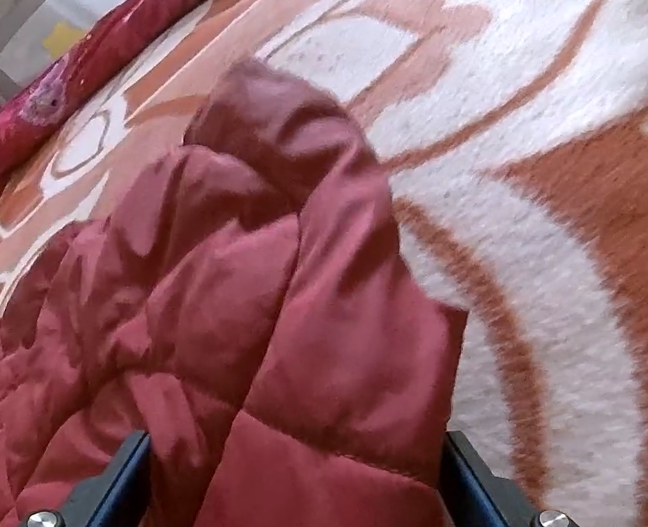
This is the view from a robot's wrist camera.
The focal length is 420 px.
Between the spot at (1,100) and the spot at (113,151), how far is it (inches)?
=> Around 60.7 in
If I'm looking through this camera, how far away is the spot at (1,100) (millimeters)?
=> Around 1426 mm
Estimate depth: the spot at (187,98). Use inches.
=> Around 20.5 in
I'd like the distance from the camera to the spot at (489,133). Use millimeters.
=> Around 240 mm
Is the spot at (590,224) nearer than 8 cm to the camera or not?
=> Nope
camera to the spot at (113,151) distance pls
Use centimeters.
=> Around 58.2 cm
